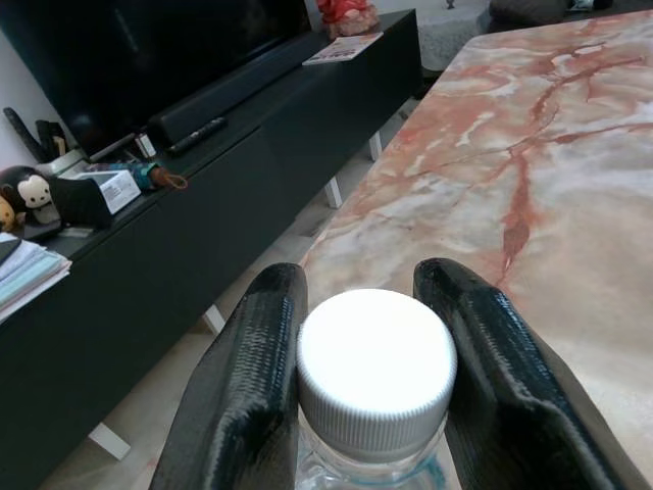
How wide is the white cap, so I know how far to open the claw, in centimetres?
The white cap is approximately 2.5cm in width.
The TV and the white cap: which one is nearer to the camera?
For the TV versus the white cap, closer to the camera is the white cap.
